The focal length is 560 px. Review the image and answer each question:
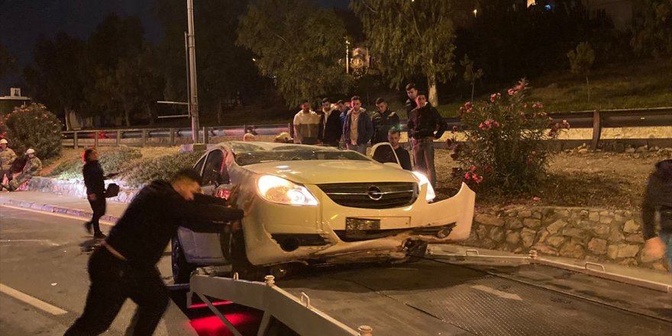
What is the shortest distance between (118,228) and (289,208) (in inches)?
51.9

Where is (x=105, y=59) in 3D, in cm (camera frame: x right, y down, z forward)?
(-2640, -1244, 6438)

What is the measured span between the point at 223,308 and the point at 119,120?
76.6 meters

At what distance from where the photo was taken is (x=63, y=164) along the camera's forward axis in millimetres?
22391

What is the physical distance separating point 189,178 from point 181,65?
50493 millimetres

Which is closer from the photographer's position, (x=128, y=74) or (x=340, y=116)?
(x=340, y=116)

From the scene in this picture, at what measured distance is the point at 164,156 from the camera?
62.8 feet

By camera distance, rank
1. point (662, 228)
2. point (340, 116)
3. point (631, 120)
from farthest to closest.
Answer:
point (631, 120) > point (340, 116) > point (662, 228)

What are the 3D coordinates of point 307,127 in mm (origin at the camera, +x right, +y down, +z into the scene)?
(-549, -783, 10797)

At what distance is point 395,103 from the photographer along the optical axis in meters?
37.8

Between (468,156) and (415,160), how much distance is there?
87 cm

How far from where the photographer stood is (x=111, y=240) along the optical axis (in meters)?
3.89

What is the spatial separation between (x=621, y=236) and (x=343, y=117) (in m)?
5.43

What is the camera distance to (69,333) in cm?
388

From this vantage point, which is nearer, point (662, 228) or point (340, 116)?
point (662, 228)

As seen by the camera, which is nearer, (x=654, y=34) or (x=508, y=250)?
(x=508, y=250)

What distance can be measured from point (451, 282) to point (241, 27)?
38.5 metres

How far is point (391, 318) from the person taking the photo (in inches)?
151

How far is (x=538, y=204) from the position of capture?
27.4 feet

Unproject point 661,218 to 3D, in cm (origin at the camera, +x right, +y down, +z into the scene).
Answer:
(258, 40, 446)

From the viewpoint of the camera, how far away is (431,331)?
11.8 feet

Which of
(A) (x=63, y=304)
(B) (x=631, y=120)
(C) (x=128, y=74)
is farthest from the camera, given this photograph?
(C) (x=128, y=74)

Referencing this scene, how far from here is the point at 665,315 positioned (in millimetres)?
3896
